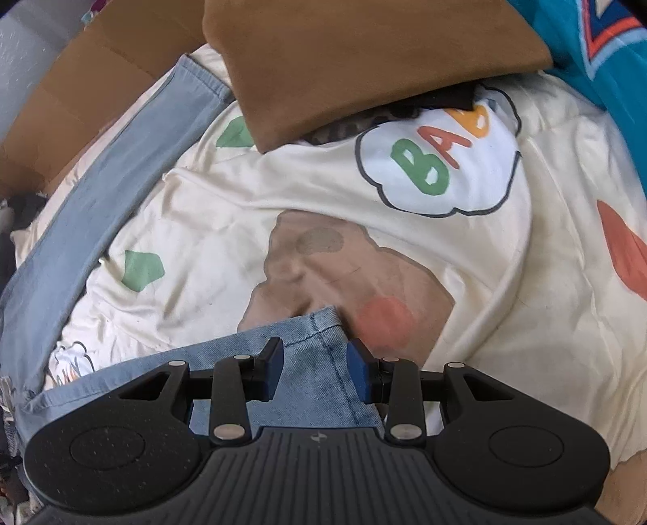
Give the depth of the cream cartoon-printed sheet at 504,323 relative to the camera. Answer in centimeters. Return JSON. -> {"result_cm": 16.6}
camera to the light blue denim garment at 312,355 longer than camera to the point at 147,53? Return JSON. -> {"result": false}
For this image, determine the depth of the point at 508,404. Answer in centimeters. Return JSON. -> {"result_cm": 6.0}
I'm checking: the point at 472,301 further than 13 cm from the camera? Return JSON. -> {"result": true}
